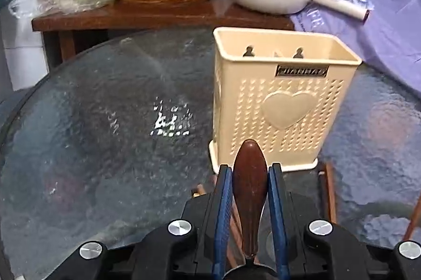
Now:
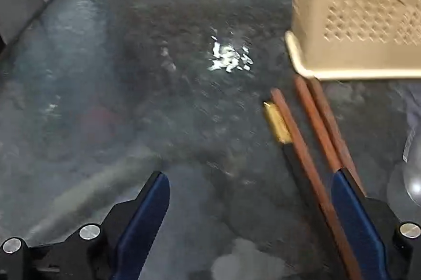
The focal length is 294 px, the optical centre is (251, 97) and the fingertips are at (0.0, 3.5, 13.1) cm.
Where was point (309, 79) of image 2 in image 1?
[219, 176]
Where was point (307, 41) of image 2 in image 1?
[220, 151]
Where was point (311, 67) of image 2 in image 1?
[223, 167]
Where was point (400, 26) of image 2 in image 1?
[282, 142]
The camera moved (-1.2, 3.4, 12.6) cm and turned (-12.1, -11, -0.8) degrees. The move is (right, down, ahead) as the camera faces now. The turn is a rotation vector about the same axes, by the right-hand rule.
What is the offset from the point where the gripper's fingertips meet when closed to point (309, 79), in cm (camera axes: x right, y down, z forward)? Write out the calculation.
Match in image 1: (219, 176)
Lens distortion: too large to triangulate
Depth ~ 21.2 cm
Right of the camera = (x - centre x) * depth / focal length = (309 - 251) * 21.2 / 294 = 4.2 cm
Down from the camera = (y - centre y) * depth / focal length = (79 - 97) * 21.2 / 294 = -1.3 cm
From the fingertips = (right, down, depth) - fingertips = (4.2, -1.3, 21.2) - (0.0, 3.5, 13.1) = (4.2, -4.8, 8.1) cm
Between the fingers? no
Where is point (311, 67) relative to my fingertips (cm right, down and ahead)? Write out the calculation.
Match in image 1: (223, 167)
Lens distortion: too large to triangulate
Depth ~ 21.4 cm
Right of the camera = (x - centre x) * depth / focal length = (311 - 251) * 21.4 / 294 = 4.4 cm
Down from the camera = (y - centre y) * depth / focal length = (67 - 97) * 21.4 / 294 = -2.2 cm
From the fingertips = (right, down, depth) - fingertips = (4.4, -2.2, 21.4) - (0.0, 3.5, 13.1) = (4.4, -5.7, 8.3) cm
Between the fingers? no
